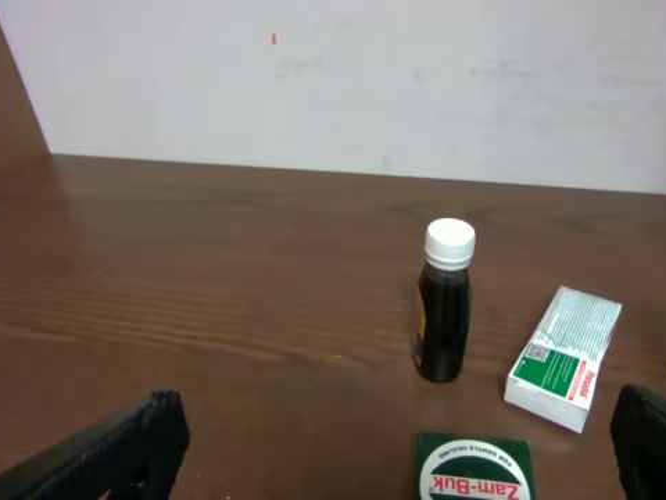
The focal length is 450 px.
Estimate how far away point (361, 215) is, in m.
0.52
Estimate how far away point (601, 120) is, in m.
0.55
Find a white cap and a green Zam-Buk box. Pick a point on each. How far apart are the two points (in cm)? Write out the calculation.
White cap: at (448, 234), depth ≈ 26.7 cm
Green Zam-Buk box: at (471, 467), depth ≈ 23.6 cm
Difference in the image plane ≈ 12.4 cm
Depth difference = 26.7 − 23.6 = 3.1 cm
Distance = √(difference in the image plane² + depth difference²) = √(12.4² + 3.1²) = 12.8 cm
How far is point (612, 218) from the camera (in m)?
0.53
